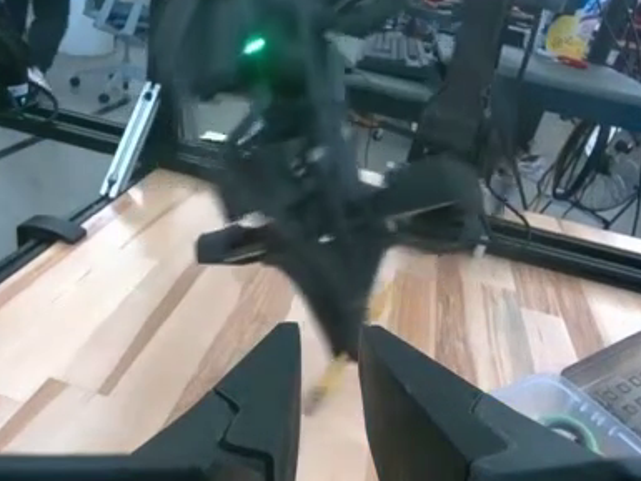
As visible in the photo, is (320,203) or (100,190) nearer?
(320,203)

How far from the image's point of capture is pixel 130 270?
484 millimetres

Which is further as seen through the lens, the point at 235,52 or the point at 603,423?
the point at 603,423

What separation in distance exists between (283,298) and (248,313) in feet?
0.141

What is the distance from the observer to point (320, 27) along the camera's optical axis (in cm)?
31.3

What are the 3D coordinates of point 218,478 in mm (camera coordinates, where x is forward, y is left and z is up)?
(34, 7, -15)

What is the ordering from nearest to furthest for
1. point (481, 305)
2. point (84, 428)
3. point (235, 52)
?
point (235, 52) < point (84, 428) < point (481, 305)

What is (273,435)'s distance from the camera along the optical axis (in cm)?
6.3

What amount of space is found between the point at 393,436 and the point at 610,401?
0.413 metres

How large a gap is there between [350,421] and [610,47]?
54.75 inches

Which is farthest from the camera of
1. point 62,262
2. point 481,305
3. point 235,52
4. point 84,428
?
point 481,305

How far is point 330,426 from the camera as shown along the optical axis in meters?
0.372

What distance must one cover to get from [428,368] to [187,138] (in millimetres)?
690

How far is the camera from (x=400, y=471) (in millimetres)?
81

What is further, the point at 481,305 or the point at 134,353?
the point at 481,305

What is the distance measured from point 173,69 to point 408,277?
0.357m

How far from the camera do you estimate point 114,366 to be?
0.376m

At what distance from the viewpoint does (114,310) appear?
430 mm

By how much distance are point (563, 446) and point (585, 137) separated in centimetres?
162.3

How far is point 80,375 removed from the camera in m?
0.362

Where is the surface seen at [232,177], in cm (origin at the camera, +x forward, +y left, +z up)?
(30.1, 5.0, 3.5)

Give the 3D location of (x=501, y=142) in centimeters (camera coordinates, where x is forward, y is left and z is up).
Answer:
(62.0, -20.1, 10.9)

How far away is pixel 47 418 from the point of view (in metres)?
0.325
